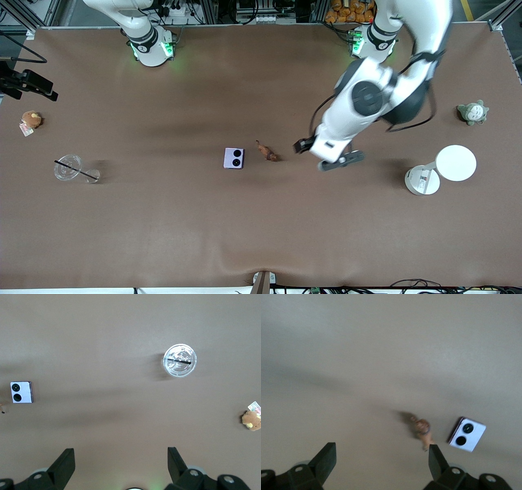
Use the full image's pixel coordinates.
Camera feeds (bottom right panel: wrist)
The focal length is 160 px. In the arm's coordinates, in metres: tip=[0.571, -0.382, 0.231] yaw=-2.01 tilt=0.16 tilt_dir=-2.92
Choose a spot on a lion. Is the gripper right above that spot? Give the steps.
Lion: pixel (422, 431)
Going straight down, the gripper lands at: (379, 399)
Error right in the image ~ 0.091 m
Error up in the image ~ -0.060 m
Image right, in the arm's axes = (cos(yaw), sin(yaw)) = (cos(-2.01), sin(-2.01)) = (-0.425, -0.905)
Image up, in the arm's axes = (-sin(yaw), cos(yaw)) = (0.905, -0.425)
Move = error right * image right + error up * image up = 0.091 * (-0.425, -0.905) + (-0.060) * (0.905, -0.425) = (-0.093, -0.057) m
Target = tip + move = (0.571, -0.382) + (-0.093, -0.057) = (0.478, -0.439) m
Distance to move = sqrt((-0.093)**2 + (-0.057)**2) = 0.109 m
Lined up (within 0.02 m)? 0.109 >= 0.02, so no
